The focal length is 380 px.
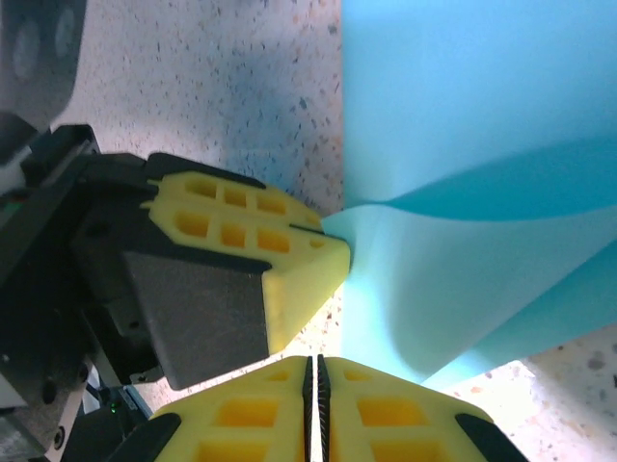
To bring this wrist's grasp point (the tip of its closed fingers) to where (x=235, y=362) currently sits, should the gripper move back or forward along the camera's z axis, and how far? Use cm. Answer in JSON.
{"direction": "forward", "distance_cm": 2.1}

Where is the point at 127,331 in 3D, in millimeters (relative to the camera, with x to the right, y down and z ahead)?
(-52, 28, 107)

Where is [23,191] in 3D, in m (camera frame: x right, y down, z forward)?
(-0.078, -0.012, 0.102)

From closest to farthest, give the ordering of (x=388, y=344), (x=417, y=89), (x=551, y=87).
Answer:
(x=551, y=87) → (x=417, y=89) → (x=388, y=344)

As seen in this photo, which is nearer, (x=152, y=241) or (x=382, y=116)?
(x=152, y=241)

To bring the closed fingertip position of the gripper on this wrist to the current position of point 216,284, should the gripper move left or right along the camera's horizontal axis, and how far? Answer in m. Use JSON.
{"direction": "left", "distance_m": 0.025}

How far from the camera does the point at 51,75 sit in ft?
0.26

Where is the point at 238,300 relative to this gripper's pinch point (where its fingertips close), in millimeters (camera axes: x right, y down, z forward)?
(-20, -17, 6)

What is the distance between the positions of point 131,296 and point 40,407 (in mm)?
31

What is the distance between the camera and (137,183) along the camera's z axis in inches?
4.21

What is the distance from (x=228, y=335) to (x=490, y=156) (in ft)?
0.27

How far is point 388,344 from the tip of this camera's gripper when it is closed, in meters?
0.04

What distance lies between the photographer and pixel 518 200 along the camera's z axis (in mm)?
88

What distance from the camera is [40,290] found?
83mm

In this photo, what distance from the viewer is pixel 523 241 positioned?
0.287 ft

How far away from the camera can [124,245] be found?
88mm

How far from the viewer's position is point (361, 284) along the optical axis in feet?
0.42

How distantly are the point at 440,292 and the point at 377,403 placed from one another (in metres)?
0.05

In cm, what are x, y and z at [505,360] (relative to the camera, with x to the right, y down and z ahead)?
(5.0, 3.2, 9.6)

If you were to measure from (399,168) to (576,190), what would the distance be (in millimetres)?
45

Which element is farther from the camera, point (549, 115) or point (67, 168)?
point (67, 168)

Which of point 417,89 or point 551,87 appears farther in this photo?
point 417,89

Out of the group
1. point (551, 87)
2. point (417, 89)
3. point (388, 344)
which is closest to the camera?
point (551, 87)

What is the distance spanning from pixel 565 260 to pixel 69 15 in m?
0.12

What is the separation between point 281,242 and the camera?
4.51 inches

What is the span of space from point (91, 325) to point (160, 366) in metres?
0.03

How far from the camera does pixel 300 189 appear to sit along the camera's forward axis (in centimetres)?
14.6
